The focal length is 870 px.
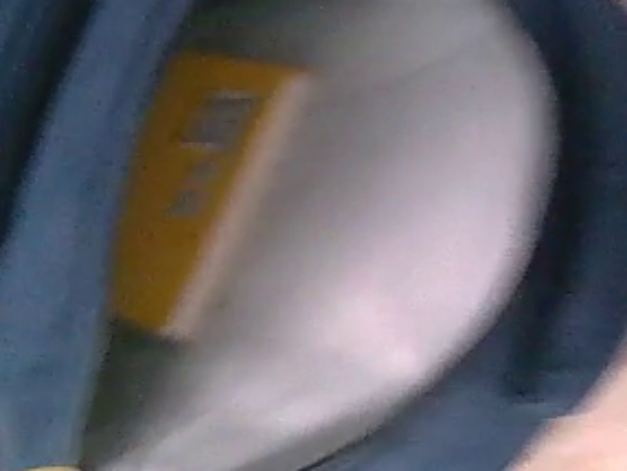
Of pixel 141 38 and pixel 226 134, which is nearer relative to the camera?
pixel 141 38

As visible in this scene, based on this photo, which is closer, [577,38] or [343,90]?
[577,38]

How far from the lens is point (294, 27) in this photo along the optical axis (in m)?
0.413

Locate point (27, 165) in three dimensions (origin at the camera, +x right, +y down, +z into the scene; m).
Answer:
(-0.082, -0.021, 0.264)

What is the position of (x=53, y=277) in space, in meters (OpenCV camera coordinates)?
(-0.070, 0.011, 0.251)

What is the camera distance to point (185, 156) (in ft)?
1.374

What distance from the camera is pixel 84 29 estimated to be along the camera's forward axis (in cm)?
26.3

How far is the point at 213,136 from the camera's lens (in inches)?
16.34

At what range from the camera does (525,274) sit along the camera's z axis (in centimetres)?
25.7

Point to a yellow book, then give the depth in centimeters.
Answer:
(202, 189), 40.9 centimeters

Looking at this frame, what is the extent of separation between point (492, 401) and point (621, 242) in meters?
0.065

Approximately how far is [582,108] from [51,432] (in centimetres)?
19.1

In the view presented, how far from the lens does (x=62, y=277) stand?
9.87 inches

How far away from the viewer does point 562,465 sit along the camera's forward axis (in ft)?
1.015

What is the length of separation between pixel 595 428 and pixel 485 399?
0.243 ft

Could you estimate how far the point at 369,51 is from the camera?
1.251 ft

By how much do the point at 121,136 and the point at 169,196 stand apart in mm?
173

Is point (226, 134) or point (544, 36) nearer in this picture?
point (544, 36)
